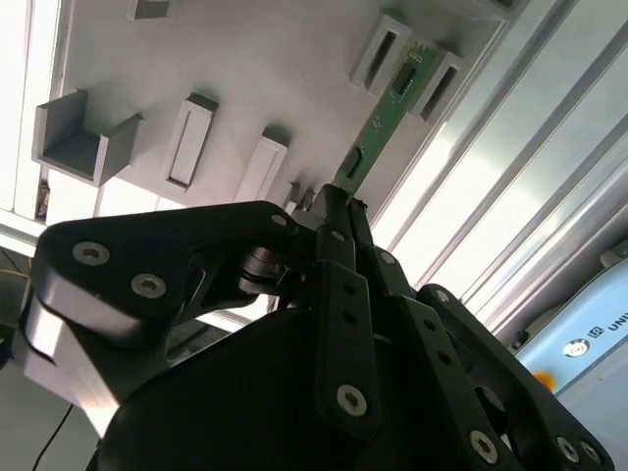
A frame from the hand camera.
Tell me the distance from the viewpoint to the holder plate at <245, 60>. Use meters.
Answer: 0.217
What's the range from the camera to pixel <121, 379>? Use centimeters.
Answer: 6.7
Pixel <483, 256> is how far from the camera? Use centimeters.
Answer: 28.7
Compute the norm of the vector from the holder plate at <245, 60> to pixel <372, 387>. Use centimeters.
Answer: 19.8
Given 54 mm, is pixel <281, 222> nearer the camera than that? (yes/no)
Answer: No
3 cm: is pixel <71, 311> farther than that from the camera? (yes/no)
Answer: Yes
